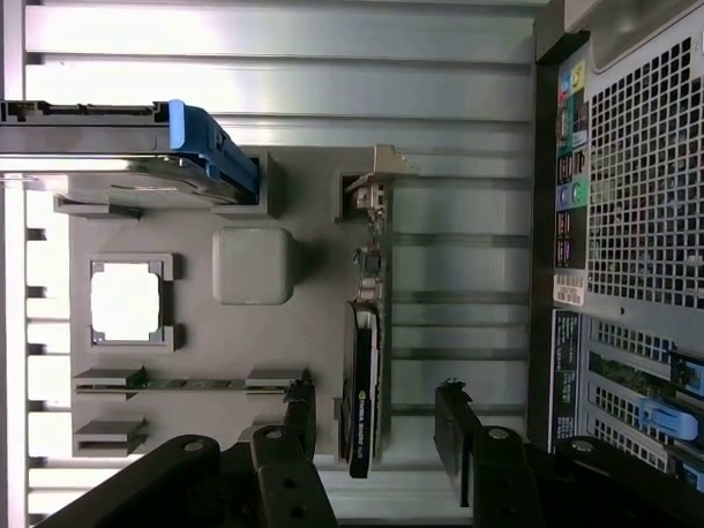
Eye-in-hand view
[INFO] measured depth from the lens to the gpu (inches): 9.2
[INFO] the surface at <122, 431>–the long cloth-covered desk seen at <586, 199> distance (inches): not found
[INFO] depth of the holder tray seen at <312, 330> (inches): 12.1
